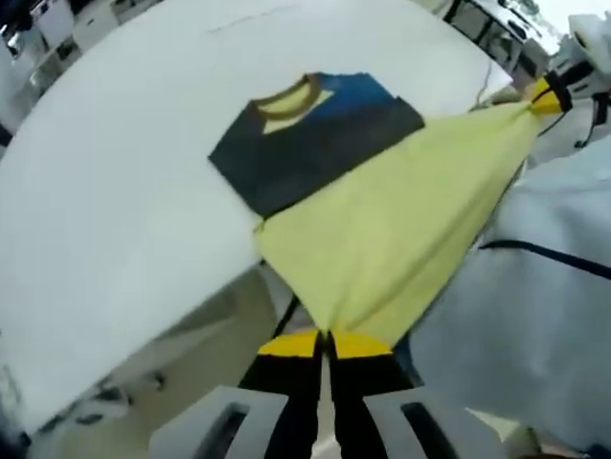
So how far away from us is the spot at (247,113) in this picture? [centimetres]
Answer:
It's 36.8 centimetres away.
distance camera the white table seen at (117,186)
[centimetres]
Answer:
33.5 centimetres, roughly.
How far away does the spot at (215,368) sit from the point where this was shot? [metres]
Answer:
Around 0.274 metres.
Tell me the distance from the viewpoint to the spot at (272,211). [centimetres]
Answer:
31.9 centimetres or so.
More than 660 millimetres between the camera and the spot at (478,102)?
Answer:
No.
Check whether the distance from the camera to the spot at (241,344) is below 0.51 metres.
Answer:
Yes.
